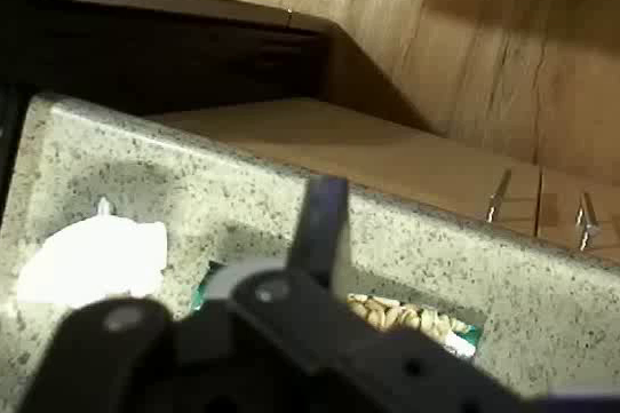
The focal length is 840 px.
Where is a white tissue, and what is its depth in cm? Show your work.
Pixel: (96, 262)
Opposite edges: (40, 247), (165, 261)
Apparent span = √((165 − 40)² + (261 − 247)²) = 126 px
Physical span ≈ 9.9 cm
Depth = focal length × physical span ÷ apparent span = 840 × 9.9 ÷ 126 = 66.0 cm
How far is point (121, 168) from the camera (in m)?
0.645
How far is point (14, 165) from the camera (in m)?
0.637
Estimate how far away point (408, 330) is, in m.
0.099
